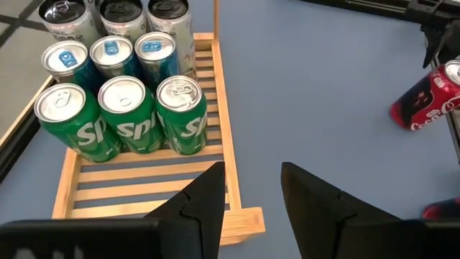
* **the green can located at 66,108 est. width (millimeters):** 66
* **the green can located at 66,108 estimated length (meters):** 0.123
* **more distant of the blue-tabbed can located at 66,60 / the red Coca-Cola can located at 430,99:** red Coca-Cola can
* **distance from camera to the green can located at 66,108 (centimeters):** 26.8
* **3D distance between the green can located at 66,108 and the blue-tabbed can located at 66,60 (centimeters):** 6.2
